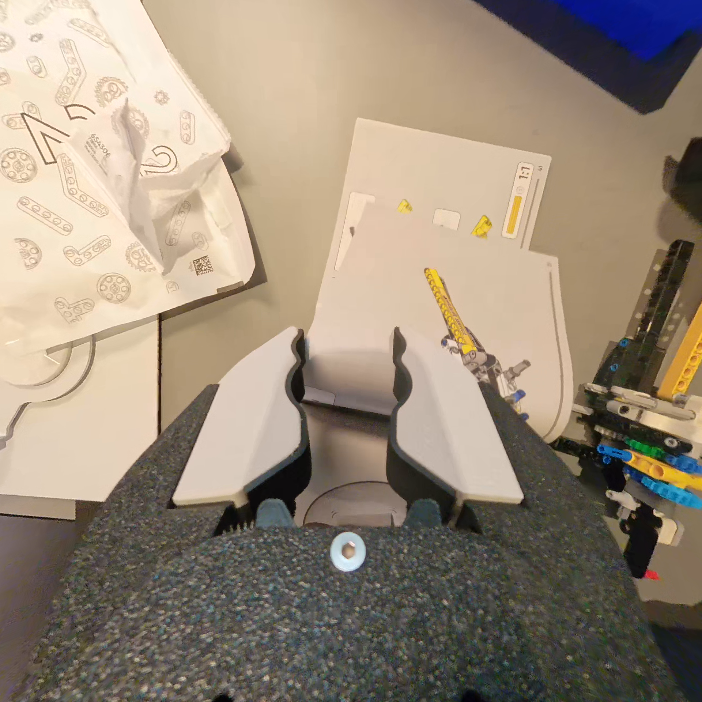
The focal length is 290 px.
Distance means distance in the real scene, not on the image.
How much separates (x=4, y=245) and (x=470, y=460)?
26.8cm

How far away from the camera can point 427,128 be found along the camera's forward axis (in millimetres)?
186

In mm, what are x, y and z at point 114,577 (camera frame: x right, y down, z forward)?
(-40, 39, 50)

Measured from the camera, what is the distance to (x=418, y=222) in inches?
7.35

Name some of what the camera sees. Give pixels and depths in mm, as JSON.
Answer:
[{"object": "white sheet", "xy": [76, 437], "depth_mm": 207}, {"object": "crumpled white paper parts bag", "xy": [95, 171], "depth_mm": 178}, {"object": "instruction booklet", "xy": [437, 182], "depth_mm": 188}]

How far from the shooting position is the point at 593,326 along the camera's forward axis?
0.644ft

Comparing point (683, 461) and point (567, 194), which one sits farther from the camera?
point (567, 194)

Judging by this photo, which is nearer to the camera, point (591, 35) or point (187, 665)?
point (187, 665)

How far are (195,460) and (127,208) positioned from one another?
14.1 centimetres

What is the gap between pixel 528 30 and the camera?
18.0cm

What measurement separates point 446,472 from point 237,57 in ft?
0.85

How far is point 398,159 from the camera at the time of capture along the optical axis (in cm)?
18.7

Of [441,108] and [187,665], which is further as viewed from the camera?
[441,108]

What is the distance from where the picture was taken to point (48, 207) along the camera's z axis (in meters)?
0.18

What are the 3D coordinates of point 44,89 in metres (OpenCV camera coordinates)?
(-0.178, -0.152, 0.171)

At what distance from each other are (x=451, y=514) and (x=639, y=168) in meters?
0.25

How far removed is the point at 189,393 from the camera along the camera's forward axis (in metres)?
0.21

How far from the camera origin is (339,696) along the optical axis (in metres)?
0.04
